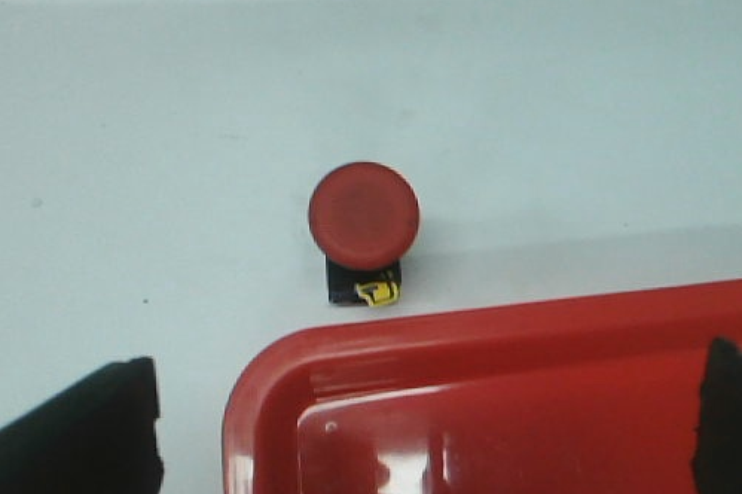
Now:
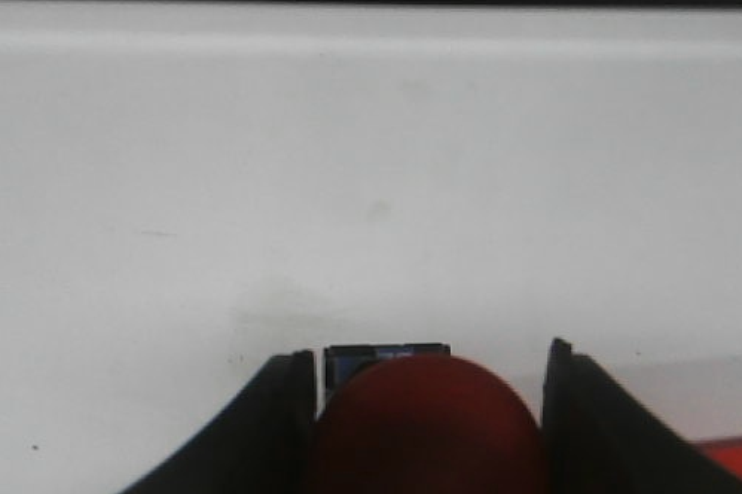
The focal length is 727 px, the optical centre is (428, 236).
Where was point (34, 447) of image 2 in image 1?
[145, 300]
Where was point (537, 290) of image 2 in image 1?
[538, 177]
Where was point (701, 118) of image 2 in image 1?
[668, 39]
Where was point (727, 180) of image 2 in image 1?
[693, 87]
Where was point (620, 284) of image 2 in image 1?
[607, 171]
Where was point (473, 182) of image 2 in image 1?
[481, 95]
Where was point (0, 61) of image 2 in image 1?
[104, 13]
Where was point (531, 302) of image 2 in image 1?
[534, 187]
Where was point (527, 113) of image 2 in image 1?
[522, 40]
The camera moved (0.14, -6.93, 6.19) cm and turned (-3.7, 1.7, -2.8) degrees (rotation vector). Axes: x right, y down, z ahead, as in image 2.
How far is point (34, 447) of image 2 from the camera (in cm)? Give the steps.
In image 1: (145, 300)
Lens distortion: small
Corrected for the turn = (145, 300) rotated by (3.7, -1.7, 2.8) degrees = (119, 239)
Shift in y = 239 - 447 = -208 px
Pixels from centre = 239 - 236 = 3 px
Depth = (focal length * move down - pixels from centre * move ahead) / shift = (727 * (-6.93) - 3 * 6.19) / (-208) = (-5038.11 - 18.57) / (-208) = -5056.68 / (-208) = 24.3 cm
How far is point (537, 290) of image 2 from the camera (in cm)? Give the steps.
In image 1: (538, 177)
Lens distortion: small
Corrected for the turn = (538, 177) rotated by (3.7, -1.7, 2.8) degrees = (521, 135)
Shift in y = 135 - 290 = -155 px
Pixels from centre = 135 - 236 = -101 px
Depth = (focal length * move down - pixels from centre * move ahead) / shift = (727 * (-6.93) - (-101) * 6.19) / (-155) = (-5038.11 - (-625.19)) / (-155) = -4412.92 / (-155) = 28.5 cm
